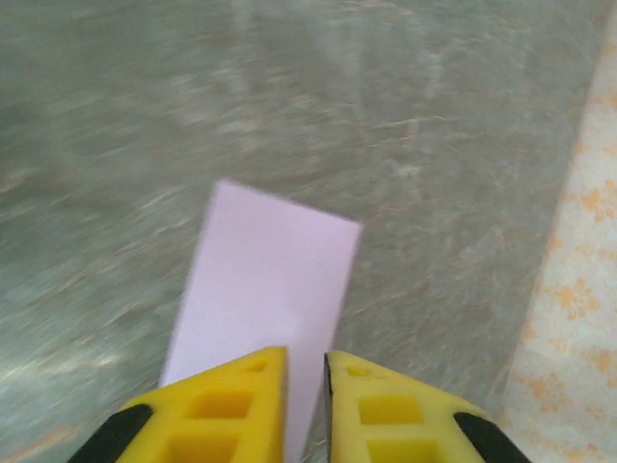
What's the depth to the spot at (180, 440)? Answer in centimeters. 6.0
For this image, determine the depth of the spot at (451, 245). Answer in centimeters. 31.7
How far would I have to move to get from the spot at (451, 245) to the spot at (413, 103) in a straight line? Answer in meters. 0.132
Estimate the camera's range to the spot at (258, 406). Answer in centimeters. 6.6
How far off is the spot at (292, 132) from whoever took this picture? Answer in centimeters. 18.2
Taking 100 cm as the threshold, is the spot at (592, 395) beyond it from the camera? No
